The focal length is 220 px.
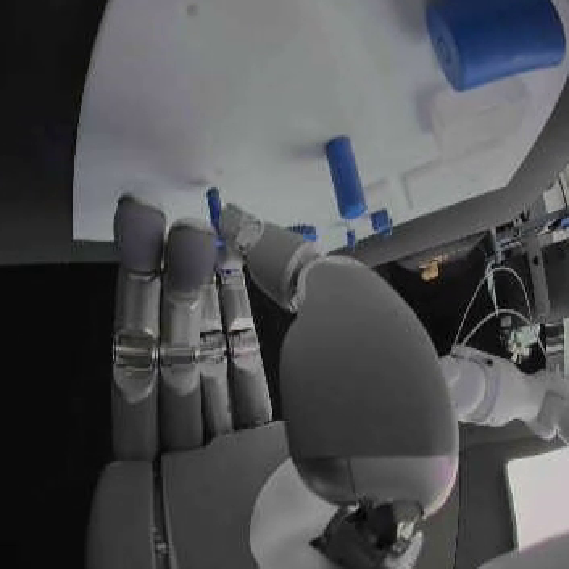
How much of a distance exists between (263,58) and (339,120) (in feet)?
0.184

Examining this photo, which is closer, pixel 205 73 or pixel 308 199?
pixel 205 73

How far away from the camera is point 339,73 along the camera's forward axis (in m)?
0.082

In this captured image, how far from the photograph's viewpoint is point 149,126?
0.079m

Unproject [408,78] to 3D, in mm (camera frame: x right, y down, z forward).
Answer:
(66, -87, 86)

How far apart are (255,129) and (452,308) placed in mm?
3056

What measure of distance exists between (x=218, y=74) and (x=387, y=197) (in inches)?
8.13

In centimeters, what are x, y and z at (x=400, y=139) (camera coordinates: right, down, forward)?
(8.5, -8.5, 13.4)

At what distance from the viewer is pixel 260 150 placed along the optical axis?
120 mm

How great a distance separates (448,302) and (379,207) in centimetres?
288.6

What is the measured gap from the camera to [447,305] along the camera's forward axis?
235.1 cm

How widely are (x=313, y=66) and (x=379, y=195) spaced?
0.163 meters

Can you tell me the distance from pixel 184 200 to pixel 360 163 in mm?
137

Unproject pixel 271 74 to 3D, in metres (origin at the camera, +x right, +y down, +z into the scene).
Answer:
(-0.004, -0.071, 0.077)

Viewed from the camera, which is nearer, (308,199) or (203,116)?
(203,116)

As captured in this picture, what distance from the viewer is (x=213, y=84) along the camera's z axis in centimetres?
7.3

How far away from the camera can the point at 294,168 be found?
5.68 inches

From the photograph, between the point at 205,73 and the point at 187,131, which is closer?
the point at 205,73

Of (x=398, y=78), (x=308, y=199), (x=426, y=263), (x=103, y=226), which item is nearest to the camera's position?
(x=398, y=78)

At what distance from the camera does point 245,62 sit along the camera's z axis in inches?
2.71

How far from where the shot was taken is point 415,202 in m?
0.245

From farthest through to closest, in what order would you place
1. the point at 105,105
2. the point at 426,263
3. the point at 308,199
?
the point at 426,263, the point at 308,199, the point at 105,105

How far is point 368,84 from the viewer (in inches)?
3.51
